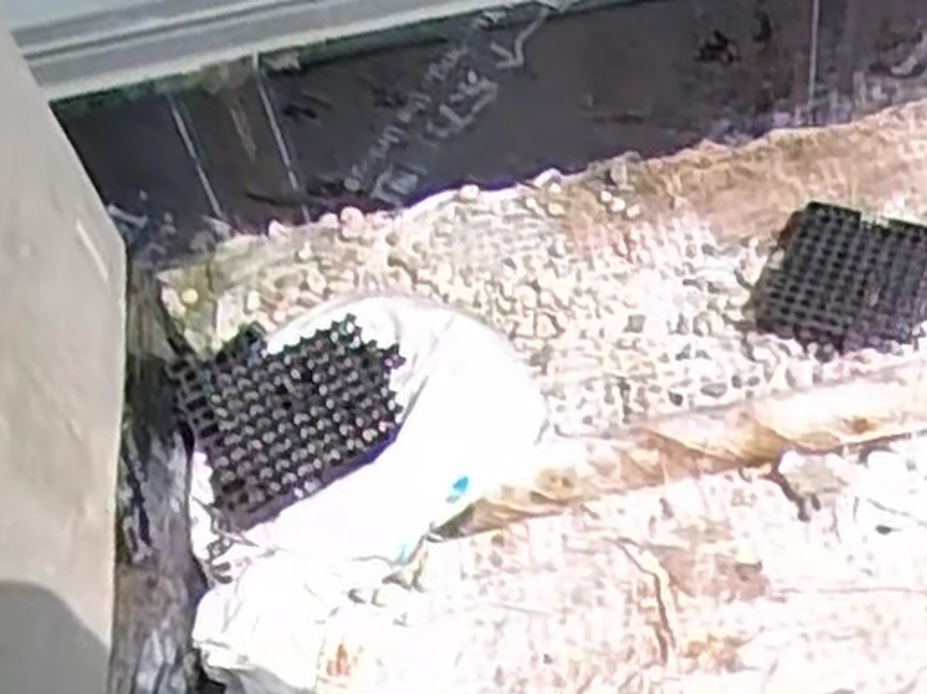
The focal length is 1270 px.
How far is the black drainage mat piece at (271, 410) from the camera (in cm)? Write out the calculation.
Endpoints: (193, 444), (404, 360)
Physical size: about 28.3 cm
Size in the image = sqrt((404 - 193)^2 + (444 - 360)^2) = 227 px
Depth = focal length * physical size / size in the image = 1270 * 28.3 / 227 = 158.3 cm
